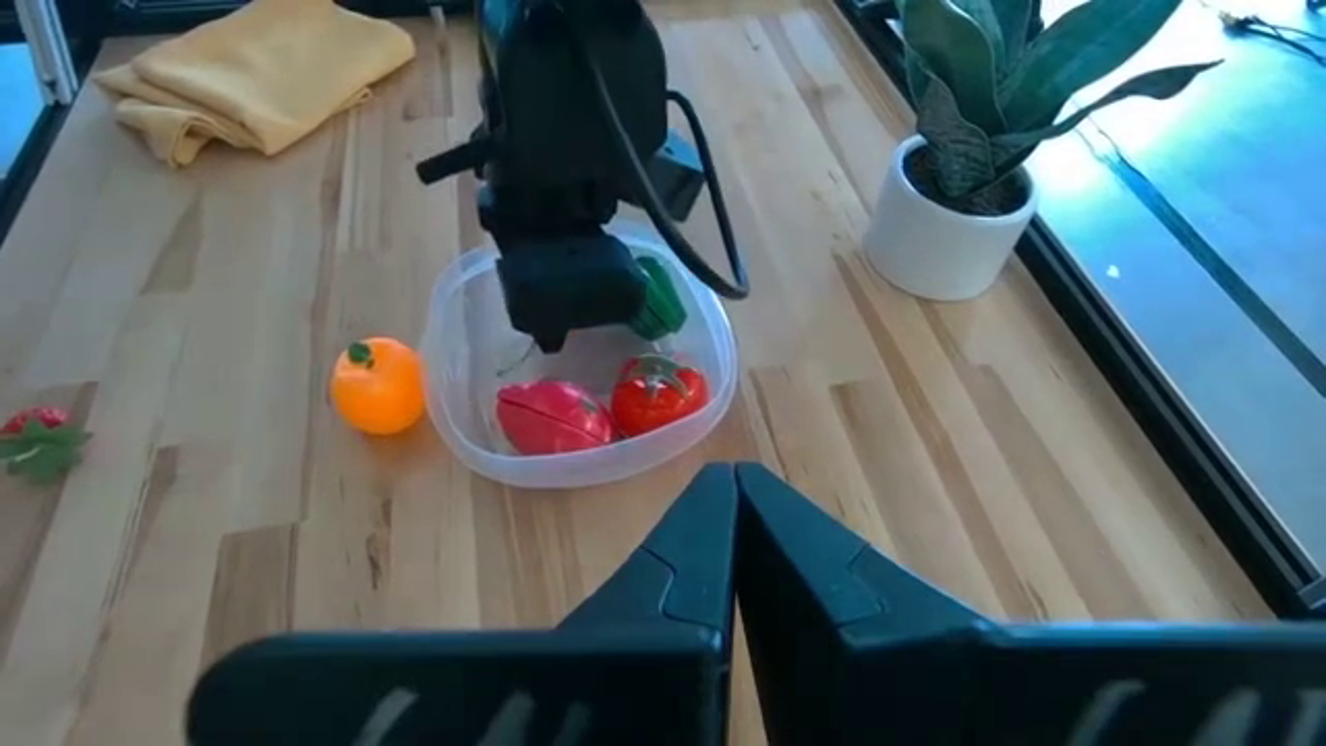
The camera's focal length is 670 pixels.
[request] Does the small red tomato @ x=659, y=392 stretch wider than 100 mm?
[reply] No
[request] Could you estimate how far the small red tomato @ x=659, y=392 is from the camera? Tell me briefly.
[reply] I'd say 379 mm.
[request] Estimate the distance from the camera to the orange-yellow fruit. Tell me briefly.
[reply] Close to 372 mm.
